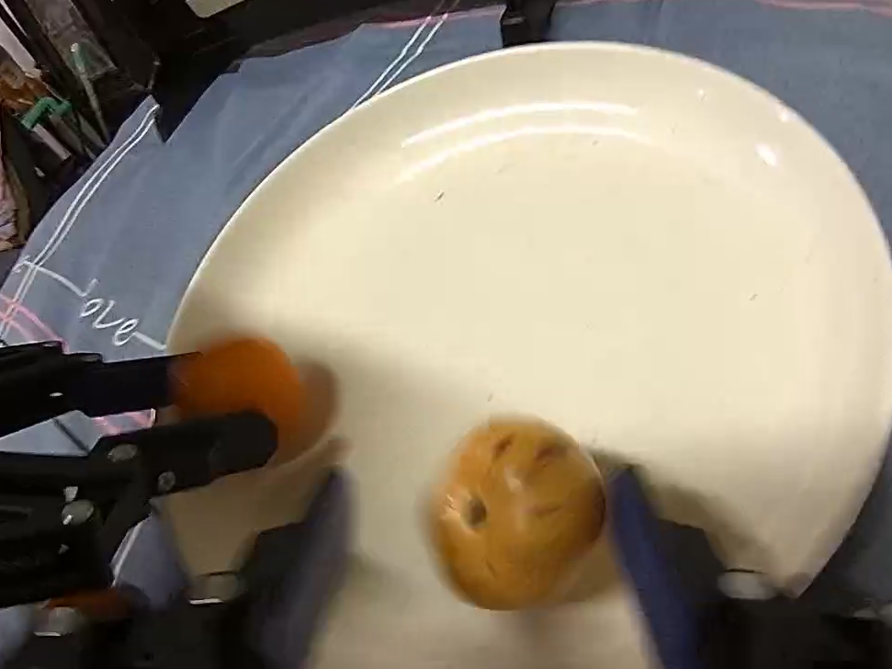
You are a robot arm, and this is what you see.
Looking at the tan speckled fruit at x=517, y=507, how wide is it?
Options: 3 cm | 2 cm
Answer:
3 cm
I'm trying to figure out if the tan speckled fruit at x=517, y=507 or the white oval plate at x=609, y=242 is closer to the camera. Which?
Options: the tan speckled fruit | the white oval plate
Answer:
the tan speckled fruit
